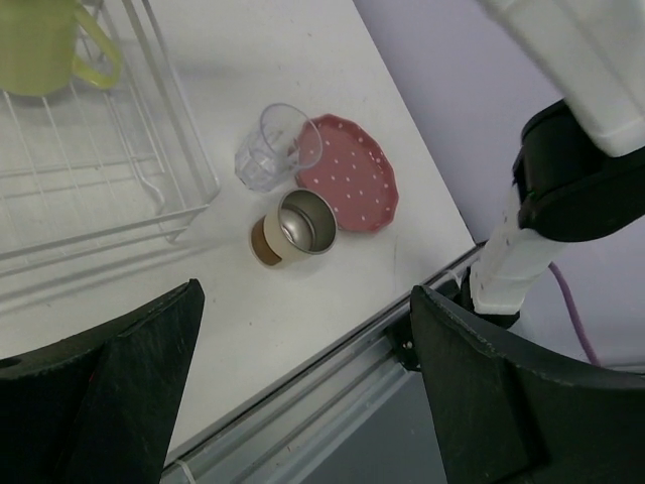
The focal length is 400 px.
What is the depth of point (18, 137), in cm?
36.6
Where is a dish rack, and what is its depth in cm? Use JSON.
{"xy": [106, 170], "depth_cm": 40.3}
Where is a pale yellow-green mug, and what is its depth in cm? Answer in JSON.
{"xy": [38, 29], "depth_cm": 28.7}
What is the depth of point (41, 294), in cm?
33.8
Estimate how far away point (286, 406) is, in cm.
43.7
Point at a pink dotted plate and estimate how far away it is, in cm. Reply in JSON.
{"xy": [353, 175], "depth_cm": 61.5}
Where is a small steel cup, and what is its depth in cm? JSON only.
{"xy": [296, 231], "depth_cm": 48.7}
